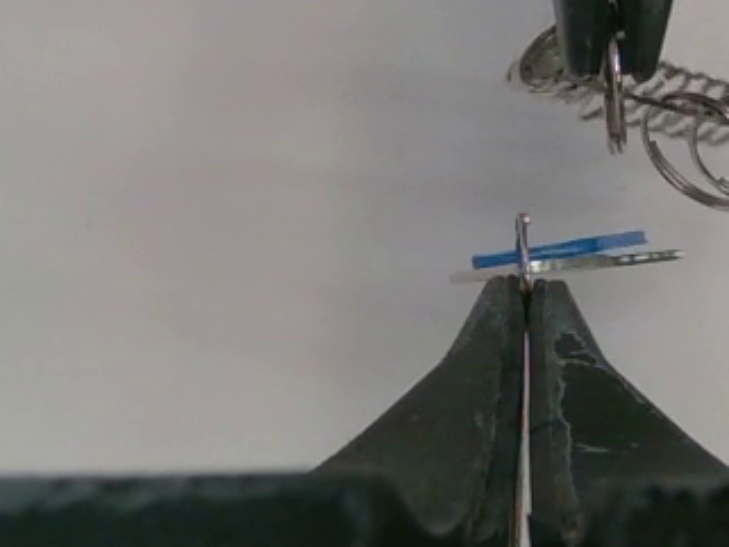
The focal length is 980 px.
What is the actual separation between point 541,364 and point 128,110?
1.360ft

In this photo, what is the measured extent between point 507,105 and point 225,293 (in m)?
0.16

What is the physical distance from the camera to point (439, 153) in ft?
1.27

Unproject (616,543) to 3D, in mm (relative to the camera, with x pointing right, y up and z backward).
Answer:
(10, -10, -37)

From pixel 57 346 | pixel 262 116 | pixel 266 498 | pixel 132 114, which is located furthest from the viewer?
pixel 57 346

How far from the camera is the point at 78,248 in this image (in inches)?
20.15

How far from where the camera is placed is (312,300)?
428mm

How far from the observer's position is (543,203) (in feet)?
1.19

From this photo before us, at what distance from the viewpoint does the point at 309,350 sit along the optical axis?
16.94 inches

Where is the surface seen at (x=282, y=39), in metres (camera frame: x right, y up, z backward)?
(-0.034, 0.102, -0.432)

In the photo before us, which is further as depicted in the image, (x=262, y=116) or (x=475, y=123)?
(x=262, y=116)

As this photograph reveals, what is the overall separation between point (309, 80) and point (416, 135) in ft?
0.20

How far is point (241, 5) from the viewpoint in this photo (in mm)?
445

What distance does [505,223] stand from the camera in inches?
14.64

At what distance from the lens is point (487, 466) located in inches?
3.15

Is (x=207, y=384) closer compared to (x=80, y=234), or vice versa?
(x=207, y=384)

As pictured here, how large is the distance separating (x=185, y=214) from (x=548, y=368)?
0.38 m

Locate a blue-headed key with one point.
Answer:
[582,248]
